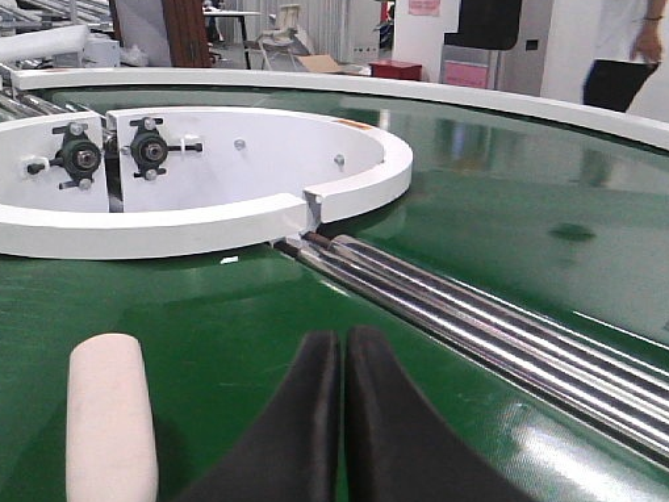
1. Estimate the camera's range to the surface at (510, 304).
561 millimeters
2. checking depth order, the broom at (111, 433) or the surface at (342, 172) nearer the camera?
the broom at (111, 433)
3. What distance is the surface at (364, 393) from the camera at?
98 millimeters
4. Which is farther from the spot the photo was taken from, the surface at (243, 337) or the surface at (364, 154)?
the surface at (364, 154)
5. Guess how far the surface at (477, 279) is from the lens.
609 millimeters
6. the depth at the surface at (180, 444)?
380 millimeters
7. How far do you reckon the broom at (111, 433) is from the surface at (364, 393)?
236 millimeters
